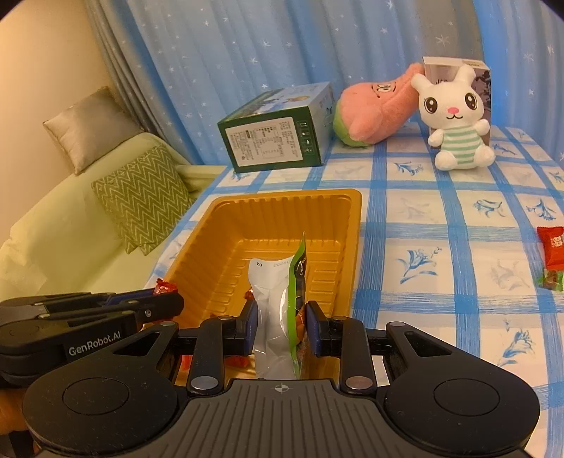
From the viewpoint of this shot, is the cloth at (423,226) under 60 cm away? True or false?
true
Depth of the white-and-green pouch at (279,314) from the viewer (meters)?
About 0.137 m from the camera.
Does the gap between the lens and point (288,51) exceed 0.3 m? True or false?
true
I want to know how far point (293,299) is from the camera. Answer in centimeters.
13.4 cm.
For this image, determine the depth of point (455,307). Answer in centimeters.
23.4 cm or so.
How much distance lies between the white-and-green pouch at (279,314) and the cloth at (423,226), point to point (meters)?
They're about 0.279 m apart.
